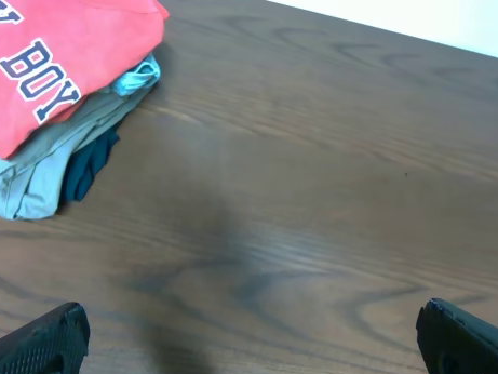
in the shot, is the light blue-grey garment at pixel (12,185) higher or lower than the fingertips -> The light blue-grey garment at pixel (12,185) is higher in the shot.
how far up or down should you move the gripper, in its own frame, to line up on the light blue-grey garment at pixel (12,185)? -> Move the gripper 0.062 metres down.
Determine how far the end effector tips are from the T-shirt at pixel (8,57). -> About 0.323 metres straight-line.
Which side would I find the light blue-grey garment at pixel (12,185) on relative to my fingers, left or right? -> Going by the photo, left.
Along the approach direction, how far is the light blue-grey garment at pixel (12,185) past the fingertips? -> 0.221 metres in the pointing direction.
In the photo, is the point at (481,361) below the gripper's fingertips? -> Yes.
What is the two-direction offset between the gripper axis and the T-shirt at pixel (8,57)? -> The gripper should go 0.208 metres left and 0.047 metres up.
